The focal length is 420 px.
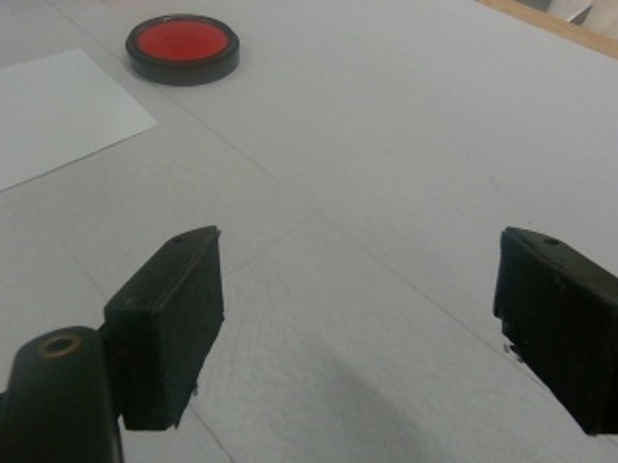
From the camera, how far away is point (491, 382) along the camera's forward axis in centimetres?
14.7

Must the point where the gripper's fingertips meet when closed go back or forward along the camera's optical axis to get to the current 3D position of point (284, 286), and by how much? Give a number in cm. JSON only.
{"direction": "forward", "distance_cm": 5.6}

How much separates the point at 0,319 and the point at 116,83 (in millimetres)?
154

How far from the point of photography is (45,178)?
197mm

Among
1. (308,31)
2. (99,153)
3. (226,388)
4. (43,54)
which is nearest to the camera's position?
(226,388)

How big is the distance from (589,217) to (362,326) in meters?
0.136

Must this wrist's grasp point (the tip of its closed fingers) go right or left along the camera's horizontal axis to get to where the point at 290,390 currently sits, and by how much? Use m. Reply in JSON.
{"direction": "left", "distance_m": 0.018}

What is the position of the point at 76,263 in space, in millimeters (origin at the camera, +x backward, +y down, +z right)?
(-168, 13, -92)

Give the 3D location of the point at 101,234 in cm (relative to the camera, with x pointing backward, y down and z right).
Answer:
(-17.8, 0.1, -8.7)

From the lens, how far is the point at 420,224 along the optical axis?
194 mm

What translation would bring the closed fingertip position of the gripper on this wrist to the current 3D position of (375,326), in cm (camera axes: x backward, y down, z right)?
(-4.6, 3.0, 1.3)

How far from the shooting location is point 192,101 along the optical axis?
9.61 inches

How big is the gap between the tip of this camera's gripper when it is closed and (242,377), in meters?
0.064

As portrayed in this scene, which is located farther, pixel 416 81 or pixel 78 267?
pixel 416 81

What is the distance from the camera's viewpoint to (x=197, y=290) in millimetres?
83

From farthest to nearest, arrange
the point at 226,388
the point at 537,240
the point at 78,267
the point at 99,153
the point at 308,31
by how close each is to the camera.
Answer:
the point at 308,31 → the point at 99,153 → the point at 78,267 → the point at 226,388 → the point at 537,240

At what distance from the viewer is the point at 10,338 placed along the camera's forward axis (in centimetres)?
14.7

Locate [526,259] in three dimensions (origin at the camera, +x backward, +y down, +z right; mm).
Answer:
(-85, 6, 45)

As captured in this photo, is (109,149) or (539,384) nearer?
(539,384)

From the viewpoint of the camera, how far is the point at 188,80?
252 millimetres

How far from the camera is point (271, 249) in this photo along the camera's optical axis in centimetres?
17.9

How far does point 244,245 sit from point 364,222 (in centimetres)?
5.5

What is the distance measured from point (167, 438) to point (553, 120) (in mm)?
270

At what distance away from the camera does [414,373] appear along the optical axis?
14.8cm

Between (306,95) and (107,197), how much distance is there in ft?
0.425

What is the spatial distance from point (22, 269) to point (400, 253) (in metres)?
0.152

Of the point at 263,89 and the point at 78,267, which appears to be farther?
the point at 263,89
